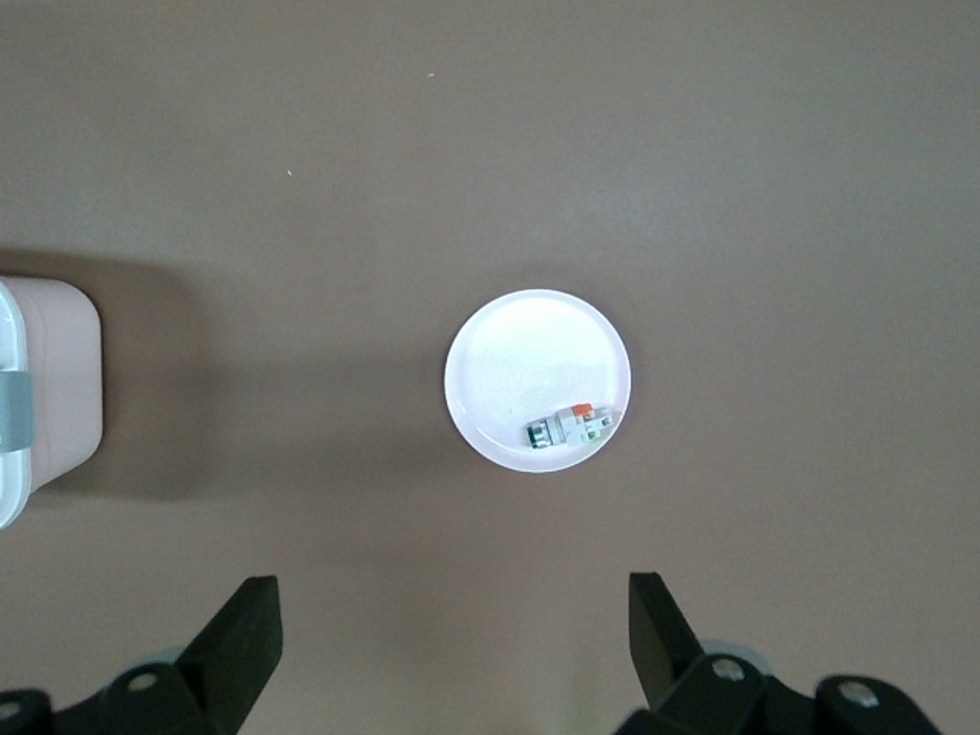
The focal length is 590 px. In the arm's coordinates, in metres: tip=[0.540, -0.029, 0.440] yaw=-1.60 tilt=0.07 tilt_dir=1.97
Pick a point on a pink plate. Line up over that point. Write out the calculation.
Pink plate: at (513, 360)
Where the gripper would land: (505, 365)
Error right in the image ≈ 0.008 m
Error up in the image ≈ 0.005 m
Image right, in the arm's axes = (cos(yaw), sin(yaw)) = (cos(-1.60), sin(-1.60)) = (-0.029, -1.000)
Image up, in the arm's axes = (-sin(yaw), cos(yaw)) = (1.000, -0.029)
Move = error right × image right + error up × image up = 0.008 × (-0.029, -1.000) + 0.005 × (1.000, -0.029) = (0.005, -0.008) m
New position = tip + move = (0.540, -0.029) + (0.005, -0.008) = (0.545, -0.037) m
Length of the move = √(0.005² + (-0.008)²) = 0.009 m
Already lined up (within 0.02 m)? 0.009 < 0.02, so yes
